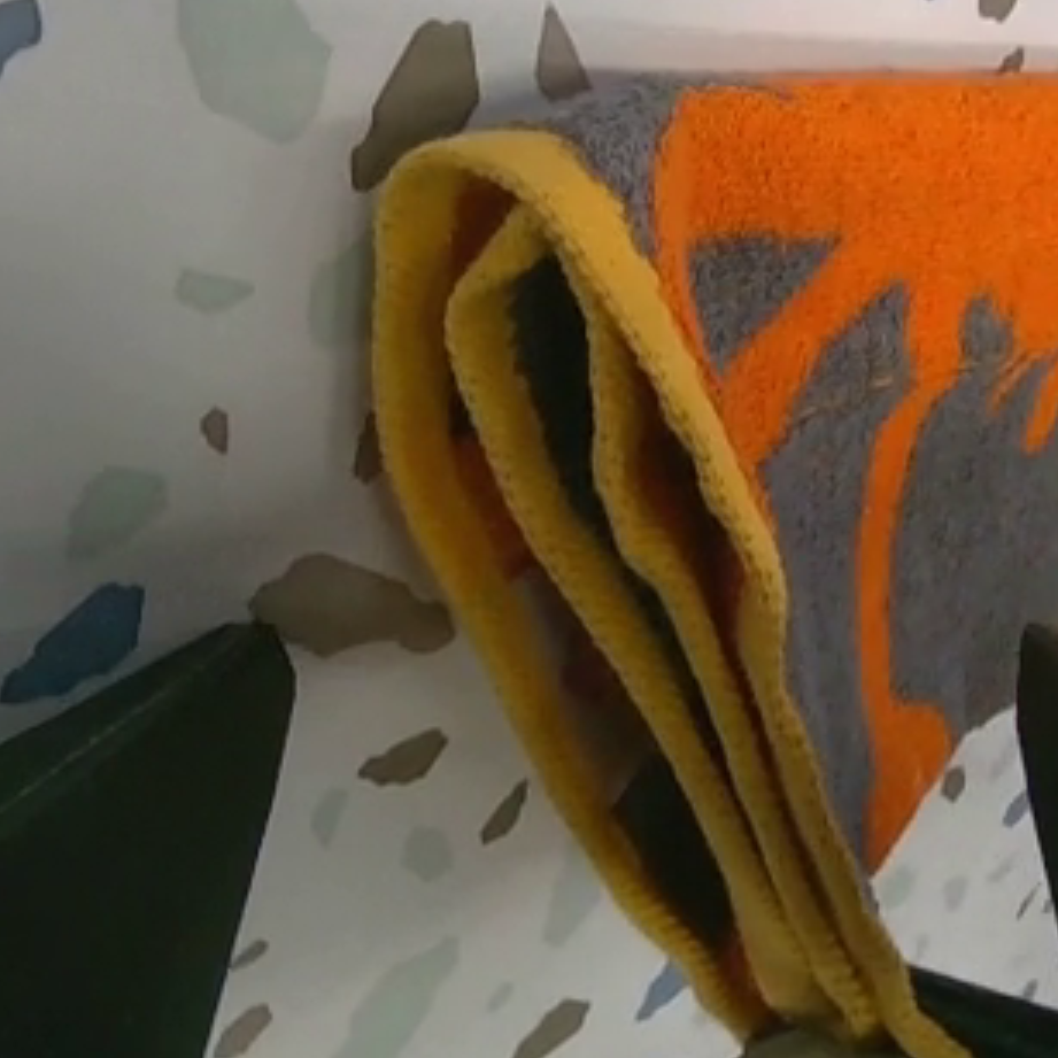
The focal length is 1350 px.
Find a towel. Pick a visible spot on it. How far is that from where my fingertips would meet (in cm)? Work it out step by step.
Where the fingertips would meet: at (643, 650), depth ≈ 14.8 cm
Towel: at (790, 384), depth ≈ 17.4 cm
Ahead = object depth - fingertip depth = 17.4 - 14.8 = 2.6 cm
Right of the fingertips ≈ 1.8 cm
Down from the fingertips ≈ -3.0 cm
Total distance = sqrt(ahead^2 + right^2 + down^2) = sqrt(2.6^2 + 1.8^2 + (-3.0)^2) = 4.4 cm
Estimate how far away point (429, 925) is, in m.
0.190
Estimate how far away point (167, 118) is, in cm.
12.2
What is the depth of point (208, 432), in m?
0.137
